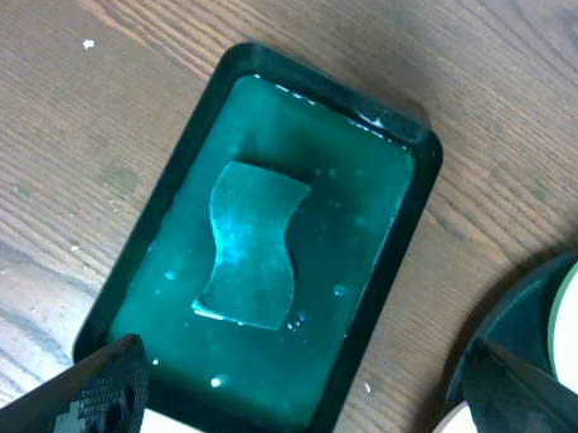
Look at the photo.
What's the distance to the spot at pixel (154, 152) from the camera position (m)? About 0.334 m from the camera.
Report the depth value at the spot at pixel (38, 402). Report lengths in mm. It's 64 mm away.
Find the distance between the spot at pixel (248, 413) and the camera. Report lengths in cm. The depth is 32.0 cm.
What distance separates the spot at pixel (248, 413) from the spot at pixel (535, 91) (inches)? The distance is about 15.0 in.
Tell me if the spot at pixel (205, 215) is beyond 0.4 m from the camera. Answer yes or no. No.
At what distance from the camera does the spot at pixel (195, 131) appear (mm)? The spot at pixel (195, 131) sits about 331 mm away.
